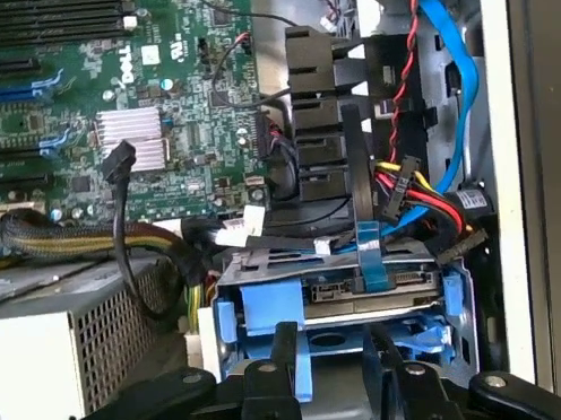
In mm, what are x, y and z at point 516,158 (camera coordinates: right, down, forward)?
(99, -22, 181)

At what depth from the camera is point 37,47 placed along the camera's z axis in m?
0.33

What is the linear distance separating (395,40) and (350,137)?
10.0cm

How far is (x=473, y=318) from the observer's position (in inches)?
7.80

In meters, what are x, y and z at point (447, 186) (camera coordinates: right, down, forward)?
(0.085, -0.012, 0.224)

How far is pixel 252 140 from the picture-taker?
33.1cm

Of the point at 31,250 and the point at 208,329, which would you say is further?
the point at 31,250

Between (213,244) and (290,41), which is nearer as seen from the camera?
(290,41)

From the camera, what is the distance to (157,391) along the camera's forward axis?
98 millimetres

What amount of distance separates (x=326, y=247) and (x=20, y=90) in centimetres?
24.6

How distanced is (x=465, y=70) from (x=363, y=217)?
0.268 feet

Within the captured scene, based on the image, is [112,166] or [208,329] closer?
[208,329]

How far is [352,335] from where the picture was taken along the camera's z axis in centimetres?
24.0

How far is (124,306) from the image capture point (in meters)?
0.25

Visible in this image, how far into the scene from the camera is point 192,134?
33.2 cm

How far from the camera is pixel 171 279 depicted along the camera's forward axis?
1.061 ft

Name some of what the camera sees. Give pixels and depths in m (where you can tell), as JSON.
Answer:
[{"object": "loose cables", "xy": [468, 79]}, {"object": "disk", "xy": [333, 292], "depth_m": 0.203}]
